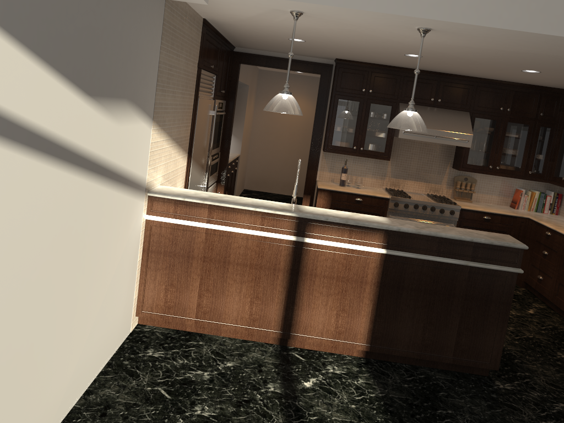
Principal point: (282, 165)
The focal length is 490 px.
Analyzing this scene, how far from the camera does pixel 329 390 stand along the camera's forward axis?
10.9ft

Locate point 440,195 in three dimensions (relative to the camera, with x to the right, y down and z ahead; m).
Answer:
(2.22, 0.42, 6.83)

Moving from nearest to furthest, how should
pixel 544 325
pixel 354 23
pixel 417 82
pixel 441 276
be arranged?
pixel 441 276 → pixel 354 23 → pixel 544 325 → pixel 417 82

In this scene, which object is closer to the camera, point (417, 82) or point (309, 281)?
point (309, 281)

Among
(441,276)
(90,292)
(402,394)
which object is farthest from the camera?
(441,276)

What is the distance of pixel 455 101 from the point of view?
6.45 m

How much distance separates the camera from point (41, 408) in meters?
2.38

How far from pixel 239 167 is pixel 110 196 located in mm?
6148

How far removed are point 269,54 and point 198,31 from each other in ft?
7.72

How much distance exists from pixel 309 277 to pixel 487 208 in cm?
369

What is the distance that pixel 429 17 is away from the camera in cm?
337

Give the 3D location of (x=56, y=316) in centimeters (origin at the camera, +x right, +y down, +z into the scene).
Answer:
(-112, 75, 241)

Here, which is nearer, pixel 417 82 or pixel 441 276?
pixel 441 276

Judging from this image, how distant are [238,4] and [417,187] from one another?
4163mm

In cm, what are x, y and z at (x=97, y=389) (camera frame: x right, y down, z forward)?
(-113, 137, 297)

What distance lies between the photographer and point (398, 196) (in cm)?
633

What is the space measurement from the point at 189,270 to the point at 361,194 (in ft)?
10.4

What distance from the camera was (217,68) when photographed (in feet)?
18.9

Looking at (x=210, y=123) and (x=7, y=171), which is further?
(x=210, y=123)

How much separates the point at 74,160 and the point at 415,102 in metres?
5.03

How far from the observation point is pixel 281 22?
14.2ft

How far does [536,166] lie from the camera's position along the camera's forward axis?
21.3ft

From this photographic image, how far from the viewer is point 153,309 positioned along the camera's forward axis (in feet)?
12.4
